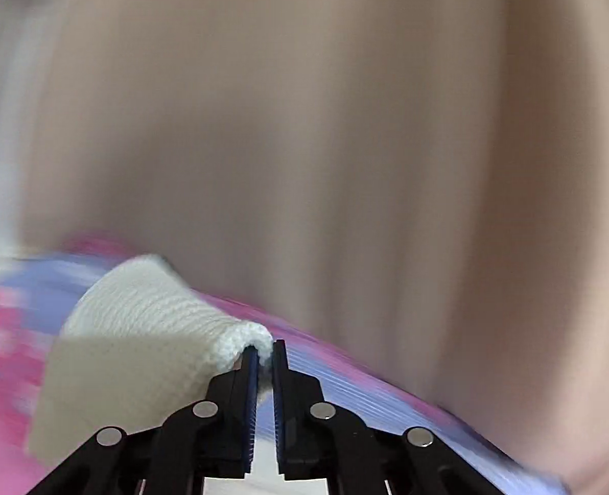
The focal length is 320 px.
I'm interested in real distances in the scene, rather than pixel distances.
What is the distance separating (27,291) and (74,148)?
0.662 ft

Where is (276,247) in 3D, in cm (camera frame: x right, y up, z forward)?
(-3.7, 0.0, 41.3)

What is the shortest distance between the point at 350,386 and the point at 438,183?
33.3 cm

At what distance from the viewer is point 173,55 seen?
0.279 meters

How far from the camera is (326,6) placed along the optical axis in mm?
245

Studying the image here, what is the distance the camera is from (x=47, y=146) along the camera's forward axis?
289 millimetres

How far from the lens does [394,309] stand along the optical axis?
397 millimetres

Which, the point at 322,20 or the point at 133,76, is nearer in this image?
the point at 322,20

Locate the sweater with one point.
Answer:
(148, 329)

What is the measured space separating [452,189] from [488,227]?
0.200ft

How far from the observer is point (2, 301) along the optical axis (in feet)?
0.846

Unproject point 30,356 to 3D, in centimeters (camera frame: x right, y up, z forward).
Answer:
(-30.5, -11.9, 23.8)

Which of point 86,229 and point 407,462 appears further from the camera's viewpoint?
point 86,229

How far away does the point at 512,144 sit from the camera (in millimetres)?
266

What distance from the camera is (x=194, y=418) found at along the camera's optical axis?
0.066 meters

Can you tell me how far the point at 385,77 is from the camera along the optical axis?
0.910 feet

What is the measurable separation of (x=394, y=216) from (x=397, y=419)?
1.105 feet

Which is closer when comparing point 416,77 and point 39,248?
point 416,77
